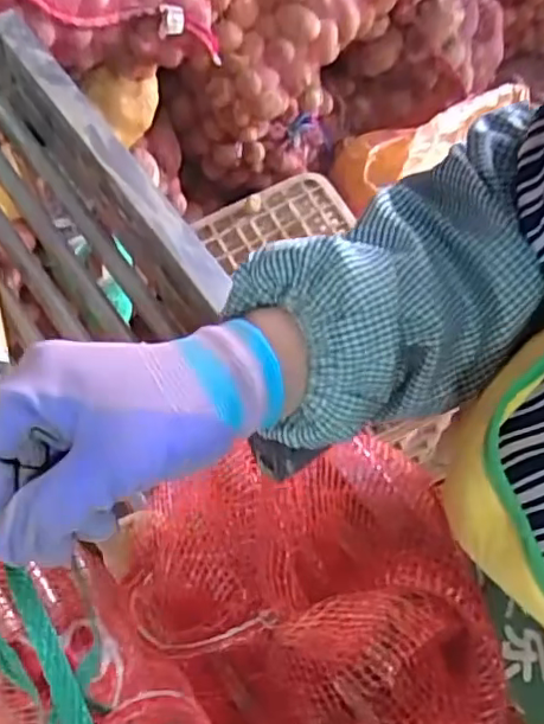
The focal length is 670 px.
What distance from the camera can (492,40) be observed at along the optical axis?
1.673 meters

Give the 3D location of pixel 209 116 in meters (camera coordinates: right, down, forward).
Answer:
(-0.132, -0.479, 1.464)

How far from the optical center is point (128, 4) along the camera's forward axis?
1052 mm

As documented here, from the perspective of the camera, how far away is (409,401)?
31.8cm

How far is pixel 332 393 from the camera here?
0.303 m

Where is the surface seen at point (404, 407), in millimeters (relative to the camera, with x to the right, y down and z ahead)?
(62, 25, 319)

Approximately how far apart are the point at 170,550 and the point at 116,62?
37.00 inches

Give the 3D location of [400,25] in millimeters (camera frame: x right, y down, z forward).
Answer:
(258, -664, 1508)

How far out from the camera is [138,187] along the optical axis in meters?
0.546

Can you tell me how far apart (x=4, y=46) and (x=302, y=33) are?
0.790 m

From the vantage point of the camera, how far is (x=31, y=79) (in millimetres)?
617

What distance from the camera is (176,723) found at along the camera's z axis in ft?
0.735

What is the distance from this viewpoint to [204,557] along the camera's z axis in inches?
14.56

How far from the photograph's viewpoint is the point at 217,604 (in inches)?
14.00

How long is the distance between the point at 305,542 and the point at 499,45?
63.16 inches
